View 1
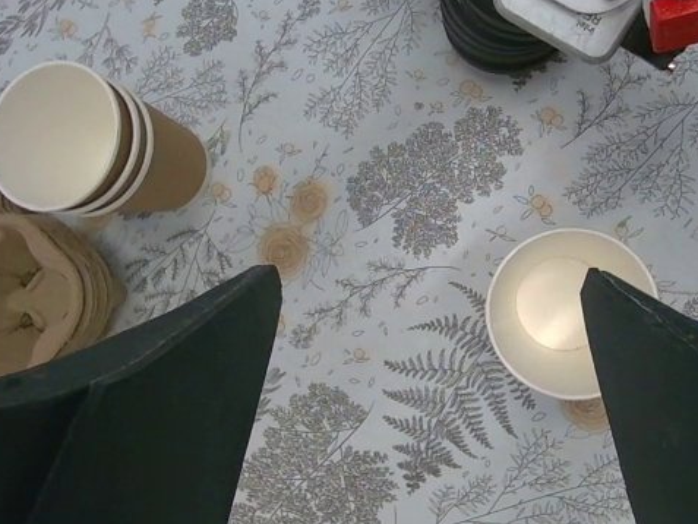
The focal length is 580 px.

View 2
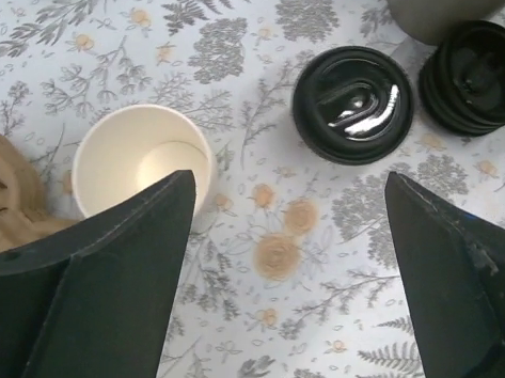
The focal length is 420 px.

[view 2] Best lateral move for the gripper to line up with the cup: left.
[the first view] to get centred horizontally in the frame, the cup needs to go right.
